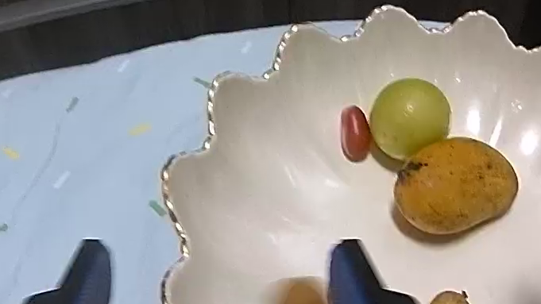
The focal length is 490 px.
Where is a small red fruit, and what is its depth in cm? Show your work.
Position in the image: (355, 132)
Edge pixels: (355, 105), (355, 162)
Apparent size = 162 − 105 = 57 px
Physical size ≈ 3.4 cm
Depth = focal length × physical size ÷ apparent size = 490 × 3.4 ÷ 57 = 29.2 cm
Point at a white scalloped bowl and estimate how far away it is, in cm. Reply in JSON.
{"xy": [282, 205], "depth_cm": 25.9}
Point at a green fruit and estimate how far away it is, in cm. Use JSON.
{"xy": [411, 116], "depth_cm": 25.3}
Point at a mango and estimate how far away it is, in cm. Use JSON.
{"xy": [454, 186], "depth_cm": 22.2}
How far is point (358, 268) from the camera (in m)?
0.103
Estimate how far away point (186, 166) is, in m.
0.221
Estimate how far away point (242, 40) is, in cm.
39.5
